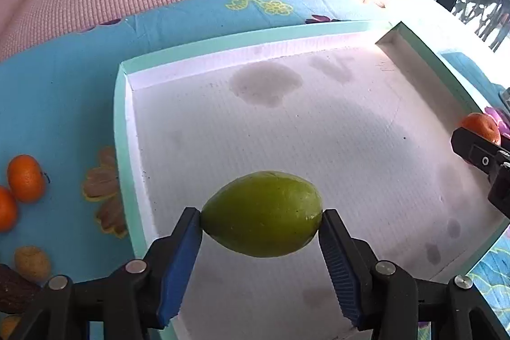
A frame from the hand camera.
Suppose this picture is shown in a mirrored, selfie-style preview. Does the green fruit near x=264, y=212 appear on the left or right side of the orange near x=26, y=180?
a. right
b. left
b
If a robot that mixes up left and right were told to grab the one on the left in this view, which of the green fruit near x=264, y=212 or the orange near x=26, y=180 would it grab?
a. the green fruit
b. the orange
a
